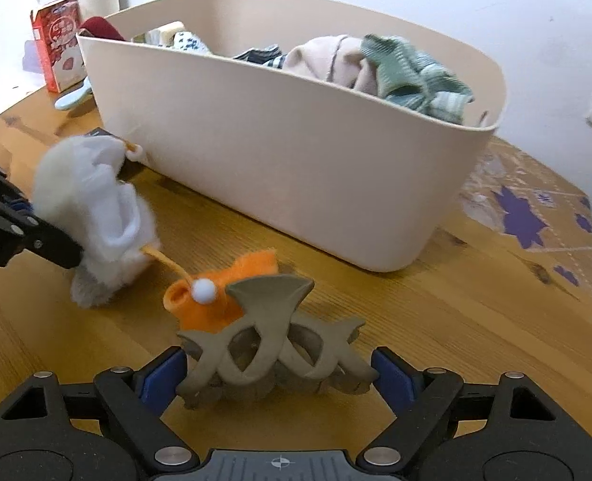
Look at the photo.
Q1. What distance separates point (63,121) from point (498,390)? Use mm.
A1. 423 mm.

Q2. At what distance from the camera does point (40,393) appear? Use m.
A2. 0.065 m.

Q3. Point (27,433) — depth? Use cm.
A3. 4.6 cm.

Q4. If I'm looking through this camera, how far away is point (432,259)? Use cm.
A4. 22.3 cm.

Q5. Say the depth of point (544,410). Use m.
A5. 0.062 m.

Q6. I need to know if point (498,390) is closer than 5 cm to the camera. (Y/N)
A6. N.

